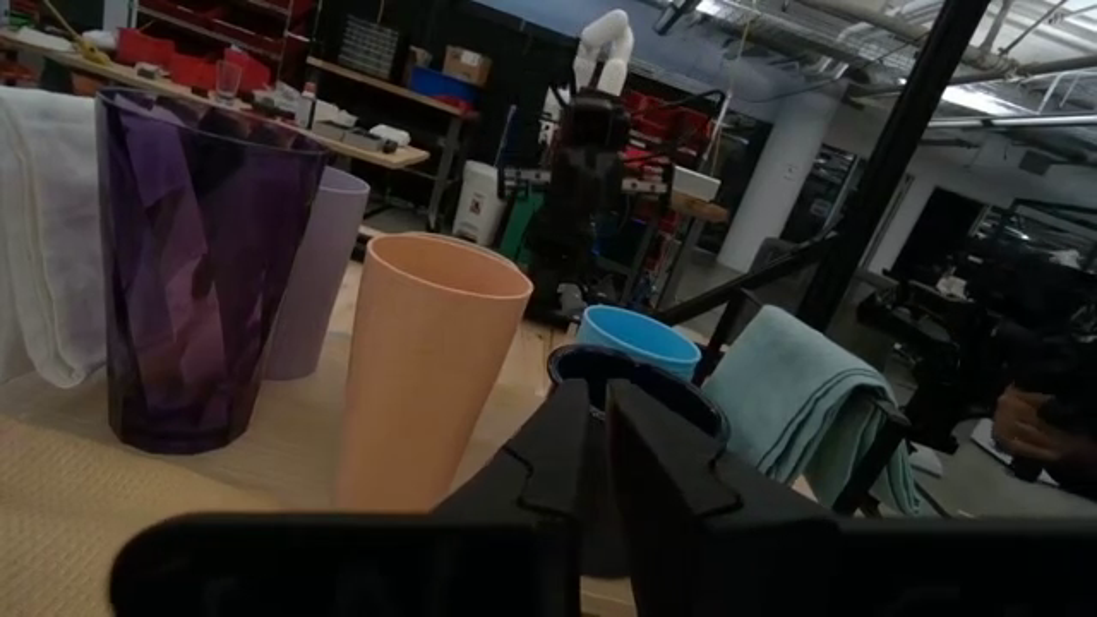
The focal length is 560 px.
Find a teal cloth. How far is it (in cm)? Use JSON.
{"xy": [785, 379], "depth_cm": 30.6}
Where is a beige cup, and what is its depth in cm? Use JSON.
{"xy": [443, 293], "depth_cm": 24.5}
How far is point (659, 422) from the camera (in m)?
0.083
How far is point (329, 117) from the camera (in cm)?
265.8
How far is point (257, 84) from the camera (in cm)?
282.0
